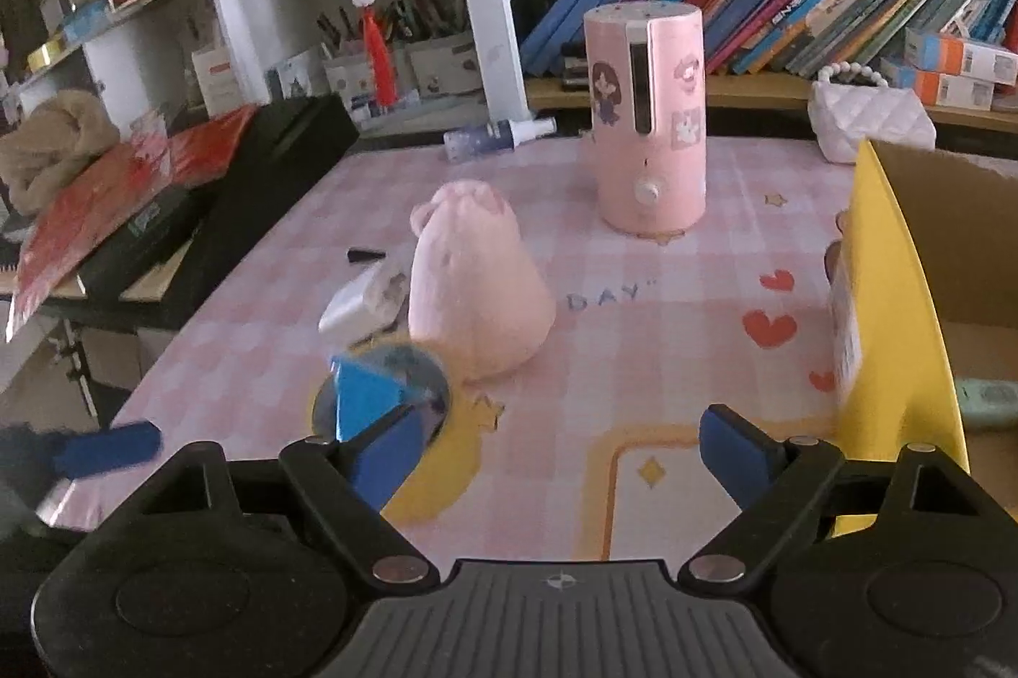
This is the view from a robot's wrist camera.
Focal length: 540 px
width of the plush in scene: 2.9 in
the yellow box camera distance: 7.1 in
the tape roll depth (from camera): 8.9 in
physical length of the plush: 4.1 in
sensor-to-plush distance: 10.8 in
